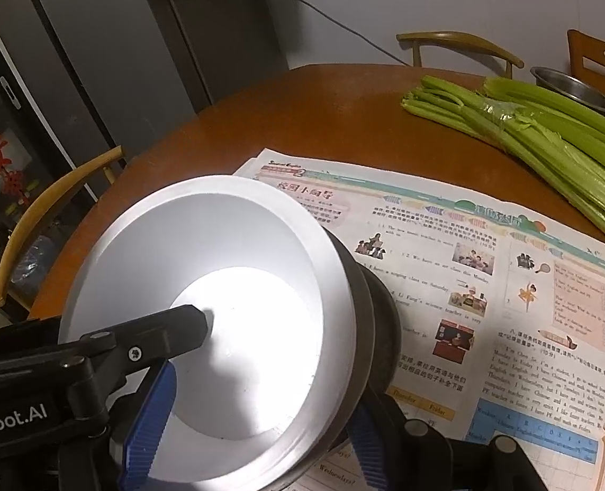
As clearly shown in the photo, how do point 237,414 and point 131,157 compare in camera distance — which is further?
point 131,157

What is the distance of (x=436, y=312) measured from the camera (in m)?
0.202

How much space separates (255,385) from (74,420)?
71 millimetres

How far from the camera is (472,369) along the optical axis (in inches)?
6.67

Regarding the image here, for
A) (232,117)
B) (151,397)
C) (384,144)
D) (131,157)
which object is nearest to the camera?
(151,397)

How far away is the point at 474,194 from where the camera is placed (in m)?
0.277

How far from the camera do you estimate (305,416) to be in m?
0.072

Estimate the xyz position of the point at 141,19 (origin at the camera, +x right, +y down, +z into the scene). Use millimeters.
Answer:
(-388, -616, 623)

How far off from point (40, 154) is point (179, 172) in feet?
4.775

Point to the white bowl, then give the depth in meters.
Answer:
[249,249], 0.129 meters

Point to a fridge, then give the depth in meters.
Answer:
[100,43], 0.700 meters

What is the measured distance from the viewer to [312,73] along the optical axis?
602mm

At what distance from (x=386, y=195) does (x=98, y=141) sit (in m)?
1.250

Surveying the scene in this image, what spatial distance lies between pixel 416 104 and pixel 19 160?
1.681 metres

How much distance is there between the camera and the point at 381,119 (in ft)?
1.332

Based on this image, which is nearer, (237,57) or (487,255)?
(487,255)

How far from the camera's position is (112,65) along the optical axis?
76.5 centimetres

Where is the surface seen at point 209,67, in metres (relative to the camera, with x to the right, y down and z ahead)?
(-0.260, -0.555, 0.858)

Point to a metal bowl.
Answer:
(571, 87)

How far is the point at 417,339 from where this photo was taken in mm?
192
